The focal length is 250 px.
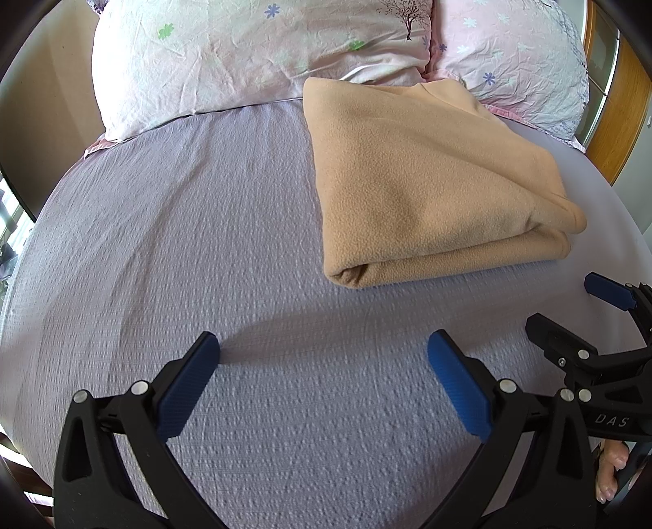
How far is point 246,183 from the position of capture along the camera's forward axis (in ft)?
0.576

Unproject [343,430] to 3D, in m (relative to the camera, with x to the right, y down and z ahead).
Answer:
(0.008, 0.076, 0.100)

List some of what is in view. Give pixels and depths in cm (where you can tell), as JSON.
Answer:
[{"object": "beige wall", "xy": [45, 114]}, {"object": "tan fleece", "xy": [428, 183], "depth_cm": 10.7}, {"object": "lavender textured sheet", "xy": [203, 228], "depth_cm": 15.6}]

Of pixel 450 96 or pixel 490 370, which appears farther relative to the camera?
pixel 450 96

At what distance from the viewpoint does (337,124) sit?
124 mm

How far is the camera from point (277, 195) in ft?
0.559

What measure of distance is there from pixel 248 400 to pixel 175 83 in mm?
329

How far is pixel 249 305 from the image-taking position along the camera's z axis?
13.2cm

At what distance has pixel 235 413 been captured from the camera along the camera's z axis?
10.0 centimetres

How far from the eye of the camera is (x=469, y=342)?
0.119 m

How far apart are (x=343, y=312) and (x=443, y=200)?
0.247ft

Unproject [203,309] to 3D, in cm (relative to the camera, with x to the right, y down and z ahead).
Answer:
(-6.9, 2.3, 12.9)

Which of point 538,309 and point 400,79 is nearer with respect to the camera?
point 538,309

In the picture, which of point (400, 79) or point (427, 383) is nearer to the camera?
point (427, 383)

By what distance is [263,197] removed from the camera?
0.556 feet

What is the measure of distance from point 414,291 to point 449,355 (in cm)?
5.0

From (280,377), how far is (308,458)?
1.70 inches

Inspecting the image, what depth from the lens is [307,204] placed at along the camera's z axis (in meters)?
0.167
